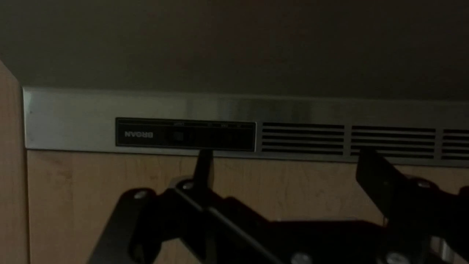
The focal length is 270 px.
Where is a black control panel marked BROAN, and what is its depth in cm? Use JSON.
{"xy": [154, 133], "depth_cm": 27.5}
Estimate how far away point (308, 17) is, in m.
0.161
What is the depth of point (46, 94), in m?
0.274
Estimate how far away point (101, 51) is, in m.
0.207
